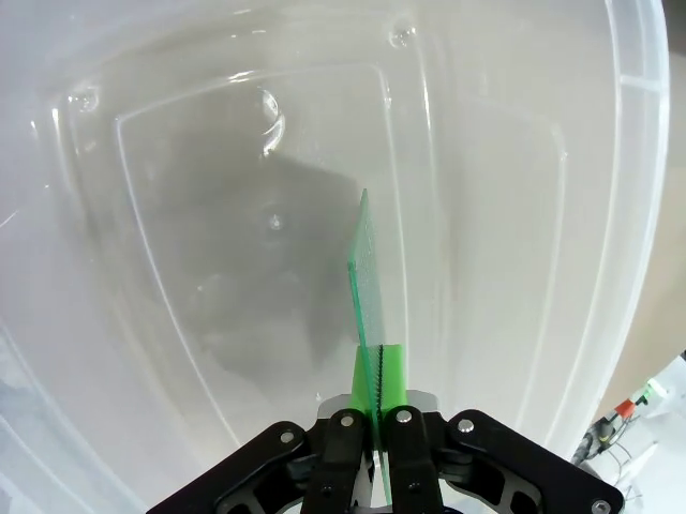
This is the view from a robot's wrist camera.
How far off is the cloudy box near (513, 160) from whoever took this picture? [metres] That's 0.145 m.
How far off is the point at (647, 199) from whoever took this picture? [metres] That's 0.093 m.
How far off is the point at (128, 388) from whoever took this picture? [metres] That's 0.180 m.
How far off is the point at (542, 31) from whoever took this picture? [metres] That's 0.101 m.
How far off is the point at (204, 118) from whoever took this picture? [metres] That's 0.140 m.
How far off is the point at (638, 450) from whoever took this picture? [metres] That's 0.883 m.
